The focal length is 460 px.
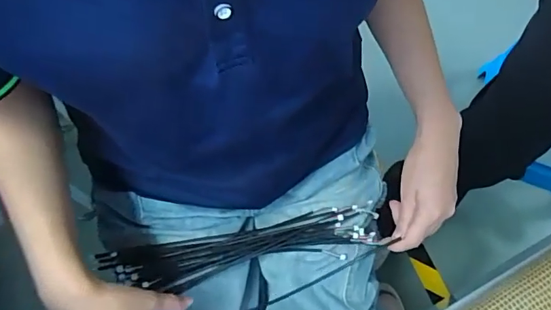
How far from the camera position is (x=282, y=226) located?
21.66 inches

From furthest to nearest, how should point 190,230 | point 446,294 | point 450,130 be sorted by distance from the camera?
point 446,294 > point 190,230 > point 450,130

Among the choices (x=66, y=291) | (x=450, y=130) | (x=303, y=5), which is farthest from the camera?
(x=450, y=130)

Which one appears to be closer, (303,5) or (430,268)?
(303,5)

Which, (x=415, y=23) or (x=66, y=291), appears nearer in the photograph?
(x=66, y=291)

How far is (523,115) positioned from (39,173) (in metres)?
0.63

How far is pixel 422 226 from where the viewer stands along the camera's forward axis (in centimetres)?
43.2

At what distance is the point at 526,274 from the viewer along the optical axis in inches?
18.33

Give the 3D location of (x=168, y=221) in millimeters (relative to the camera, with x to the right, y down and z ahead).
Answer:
(-117, 73, 524)

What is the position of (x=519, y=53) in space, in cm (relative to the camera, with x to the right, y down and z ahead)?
(38.5, -16.0, 68.3)

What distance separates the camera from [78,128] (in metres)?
0.52

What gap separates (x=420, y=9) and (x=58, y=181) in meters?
0.38

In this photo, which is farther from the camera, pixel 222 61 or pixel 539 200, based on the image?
pixel 539 200

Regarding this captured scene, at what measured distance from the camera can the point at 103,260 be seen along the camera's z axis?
1.693ft

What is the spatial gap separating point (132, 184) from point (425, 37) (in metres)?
0.35

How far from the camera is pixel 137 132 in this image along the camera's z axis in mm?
358

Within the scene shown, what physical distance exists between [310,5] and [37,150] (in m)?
0.26

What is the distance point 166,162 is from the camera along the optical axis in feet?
1.38

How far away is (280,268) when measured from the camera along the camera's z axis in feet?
1.84

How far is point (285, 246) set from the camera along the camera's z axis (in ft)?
1.79

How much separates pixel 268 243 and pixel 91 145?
230mm

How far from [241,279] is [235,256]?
0.151ft

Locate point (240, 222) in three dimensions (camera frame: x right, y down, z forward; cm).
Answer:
(-4.1, 8.1, 56.7)
